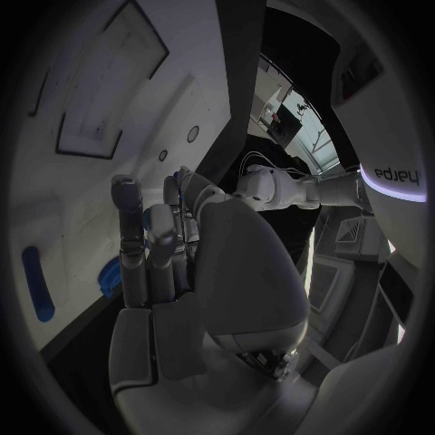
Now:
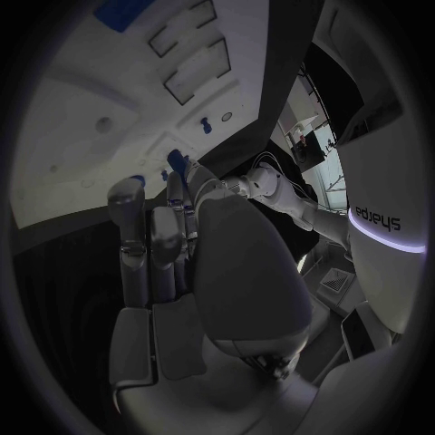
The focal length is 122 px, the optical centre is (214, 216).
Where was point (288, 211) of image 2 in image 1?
[293, 201]
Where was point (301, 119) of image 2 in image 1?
[267, 98]
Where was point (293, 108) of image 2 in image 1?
[257, 93]
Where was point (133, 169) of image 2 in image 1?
[103, 257]
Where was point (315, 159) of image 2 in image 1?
[293, 130]
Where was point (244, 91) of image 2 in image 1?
[204, 87]
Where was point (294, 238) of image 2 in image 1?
[298, 216]
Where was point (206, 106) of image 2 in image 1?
[157, 135]
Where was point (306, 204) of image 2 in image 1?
[306, 183]
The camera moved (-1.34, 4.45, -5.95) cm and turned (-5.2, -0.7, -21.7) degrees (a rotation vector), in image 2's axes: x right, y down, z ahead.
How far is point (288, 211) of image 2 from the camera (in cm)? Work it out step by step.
In image 1: (293, 201)
Lens distortion: too large to triangulate
Depth by eye ≈ 43.8 cm
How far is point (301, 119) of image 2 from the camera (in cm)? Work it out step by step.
In image 1: (267, 98)
Lens distortion: too large to triangulate
Depth by eye ≈ 106.8 cm
